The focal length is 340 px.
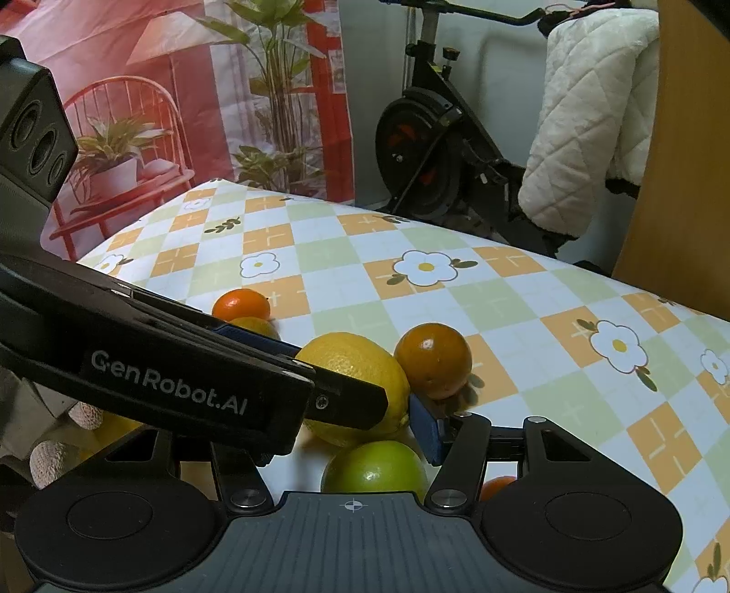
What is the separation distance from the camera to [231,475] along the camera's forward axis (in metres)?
0.07

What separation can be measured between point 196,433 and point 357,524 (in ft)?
0.13

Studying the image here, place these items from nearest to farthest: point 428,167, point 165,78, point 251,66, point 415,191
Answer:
point 165,78 → point 251,66 → point 428,167 → point 415,191

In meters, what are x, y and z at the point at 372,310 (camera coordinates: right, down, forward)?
(0.015, -0.006, 0.257)

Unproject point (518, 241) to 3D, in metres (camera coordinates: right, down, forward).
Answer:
(0.475, -0.221, 0.875)

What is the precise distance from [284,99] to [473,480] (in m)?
1.02

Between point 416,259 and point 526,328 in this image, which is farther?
point 416,259

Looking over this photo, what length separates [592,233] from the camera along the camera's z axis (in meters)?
0.85

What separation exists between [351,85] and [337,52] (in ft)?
1.31

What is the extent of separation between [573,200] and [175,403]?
67.1 centimetres

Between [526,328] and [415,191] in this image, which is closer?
[526,328]

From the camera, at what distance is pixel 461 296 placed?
262mm

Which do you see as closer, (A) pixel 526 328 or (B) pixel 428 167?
(A) pixel 526 328

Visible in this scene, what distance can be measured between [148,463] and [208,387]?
23mm

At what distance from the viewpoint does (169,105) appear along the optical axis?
662 millimetres

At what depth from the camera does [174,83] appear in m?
0.63

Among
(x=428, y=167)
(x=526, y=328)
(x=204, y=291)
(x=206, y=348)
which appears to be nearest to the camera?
(x=206, y=348)

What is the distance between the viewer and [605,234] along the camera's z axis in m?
0.80

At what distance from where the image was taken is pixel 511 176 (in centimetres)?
71.4

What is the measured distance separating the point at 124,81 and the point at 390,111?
0.91 m

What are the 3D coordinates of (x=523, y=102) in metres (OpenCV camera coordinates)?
(0.590, -0.745, 0.886)

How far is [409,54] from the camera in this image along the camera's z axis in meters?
0.87

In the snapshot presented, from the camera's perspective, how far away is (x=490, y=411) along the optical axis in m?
0.18
